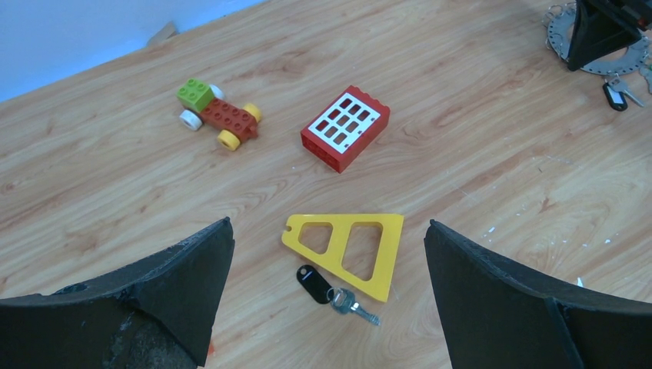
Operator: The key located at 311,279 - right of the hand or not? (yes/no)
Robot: no
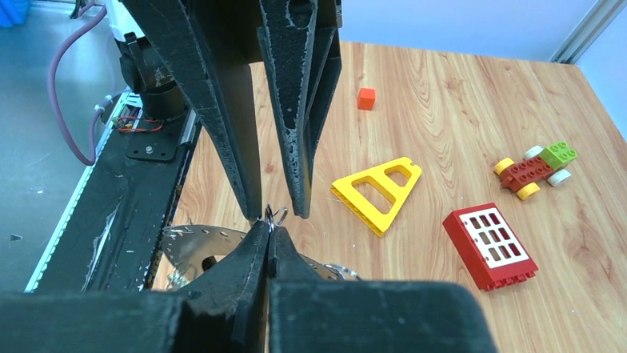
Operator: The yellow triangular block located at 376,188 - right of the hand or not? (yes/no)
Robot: yes
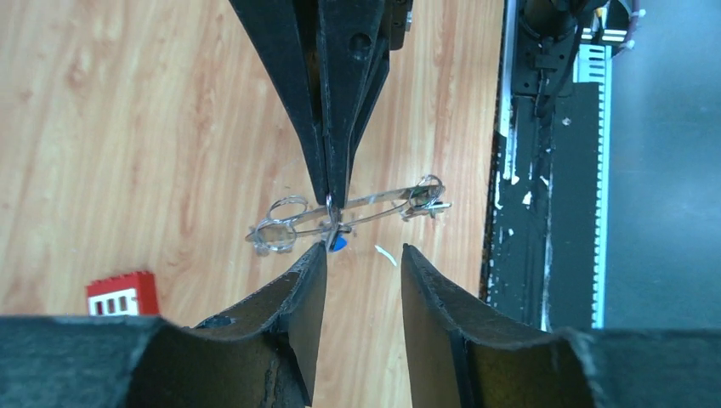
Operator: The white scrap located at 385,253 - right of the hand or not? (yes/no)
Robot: yes
